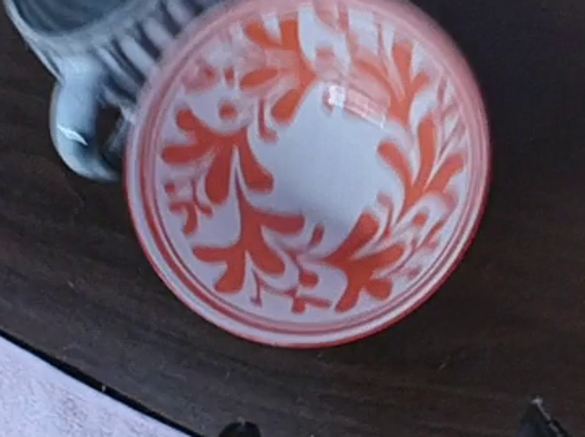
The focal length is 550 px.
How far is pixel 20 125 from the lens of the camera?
25.8cm

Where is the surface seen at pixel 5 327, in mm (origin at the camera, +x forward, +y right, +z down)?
(250, -145, 57)

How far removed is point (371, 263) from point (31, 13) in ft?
0.505

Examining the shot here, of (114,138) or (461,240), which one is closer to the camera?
(461,240)

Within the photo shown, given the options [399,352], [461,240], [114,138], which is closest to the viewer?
[461,240]

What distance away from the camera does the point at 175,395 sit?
0.746ft

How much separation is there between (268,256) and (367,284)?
0.040 meters

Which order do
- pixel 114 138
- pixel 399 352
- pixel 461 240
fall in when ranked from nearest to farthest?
pixel 461 240 < pixel 114 138 < pixel 399 352

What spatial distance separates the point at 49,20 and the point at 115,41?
0.043 m

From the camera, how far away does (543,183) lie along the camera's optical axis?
204 mm

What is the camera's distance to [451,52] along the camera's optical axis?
0.158 m

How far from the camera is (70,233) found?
24.5 centimetres

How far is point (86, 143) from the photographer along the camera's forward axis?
0.175 metres

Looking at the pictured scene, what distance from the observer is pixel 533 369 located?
7.78 inches

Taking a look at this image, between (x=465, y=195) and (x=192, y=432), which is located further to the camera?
(x=192, y=432)

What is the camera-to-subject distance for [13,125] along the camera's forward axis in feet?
0.852

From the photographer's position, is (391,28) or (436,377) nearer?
(391,28)

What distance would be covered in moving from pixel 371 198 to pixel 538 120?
78 millimetres

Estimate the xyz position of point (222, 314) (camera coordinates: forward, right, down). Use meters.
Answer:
(0.166, -0.022, 0.029)

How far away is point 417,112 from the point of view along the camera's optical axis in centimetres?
18.6

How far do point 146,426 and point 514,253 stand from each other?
0.567 ft

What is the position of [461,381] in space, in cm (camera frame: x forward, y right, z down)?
(20.4, 6.4, 6.5)

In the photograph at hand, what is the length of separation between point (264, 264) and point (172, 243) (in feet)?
0.120
